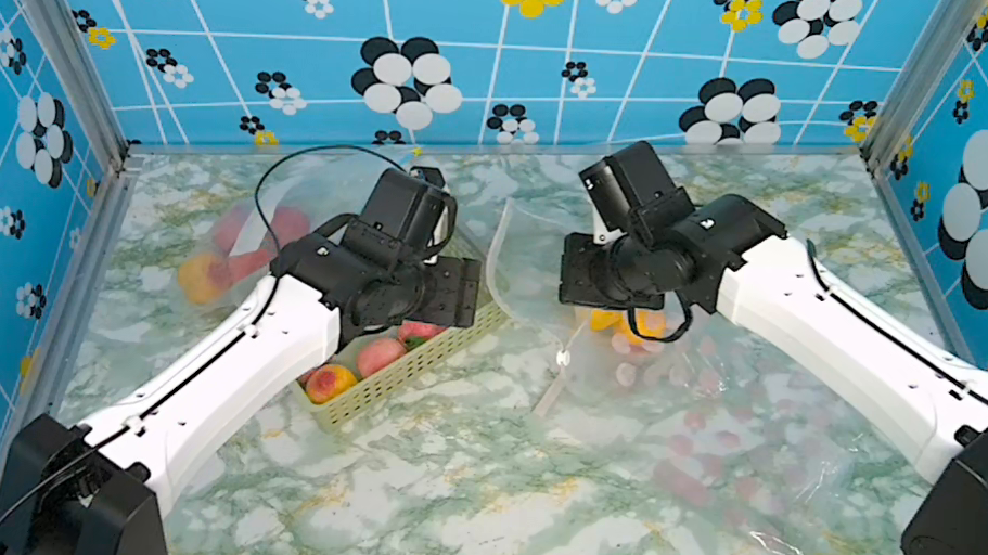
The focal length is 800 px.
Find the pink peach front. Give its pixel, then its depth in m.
(375, 355), 0.941 m
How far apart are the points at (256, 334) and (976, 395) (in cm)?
44.5
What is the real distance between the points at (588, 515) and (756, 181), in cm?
58.1
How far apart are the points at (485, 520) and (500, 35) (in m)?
0.641
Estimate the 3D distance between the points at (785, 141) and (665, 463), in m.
0.596
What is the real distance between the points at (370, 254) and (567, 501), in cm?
42.8
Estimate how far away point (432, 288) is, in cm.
74.5
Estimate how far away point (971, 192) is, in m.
1.058
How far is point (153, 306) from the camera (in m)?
1.050
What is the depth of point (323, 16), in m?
1.093
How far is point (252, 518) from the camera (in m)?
0.884
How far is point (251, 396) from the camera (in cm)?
52.0
